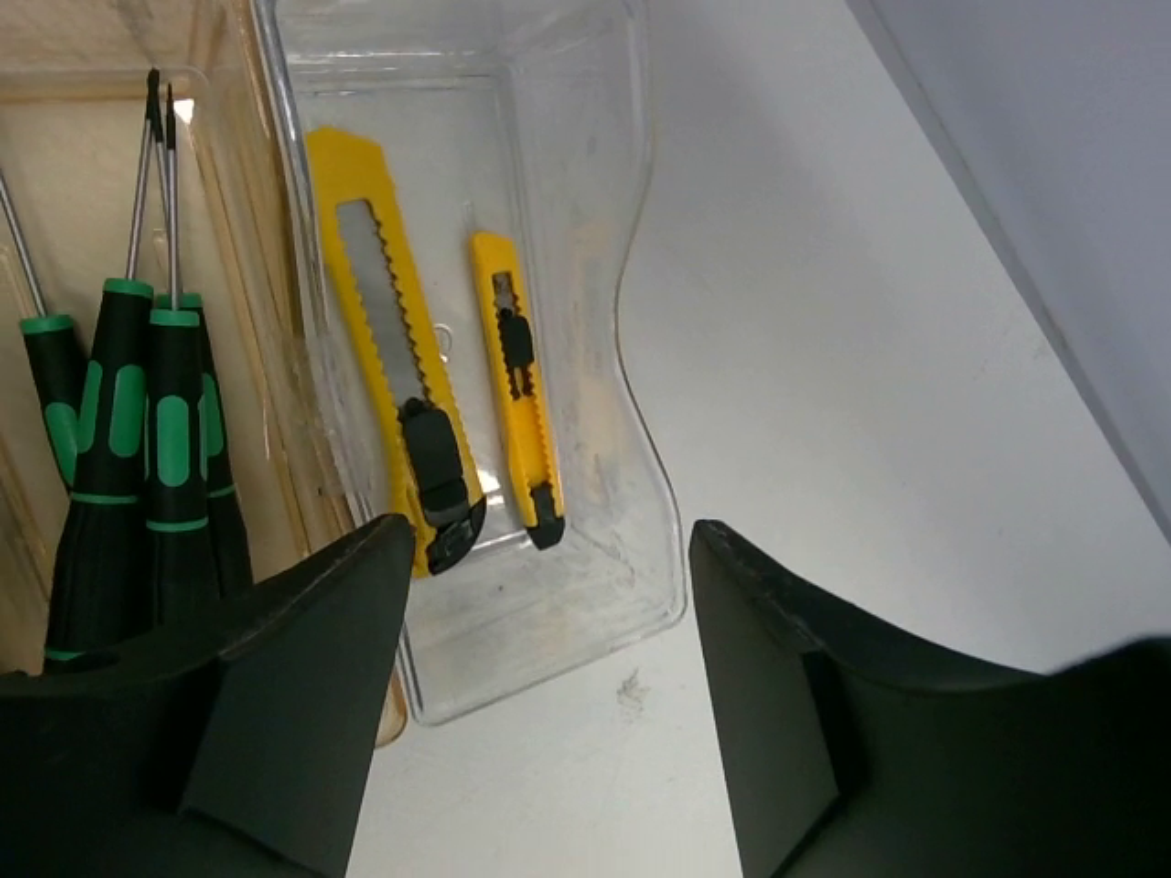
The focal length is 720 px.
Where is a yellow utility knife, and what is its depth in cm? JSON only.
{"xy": [436, 492], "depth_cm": 20.7}
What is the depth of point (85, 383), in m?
0.156
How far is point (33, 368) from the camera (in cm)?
15.8
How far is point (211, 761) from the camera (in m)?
0.070
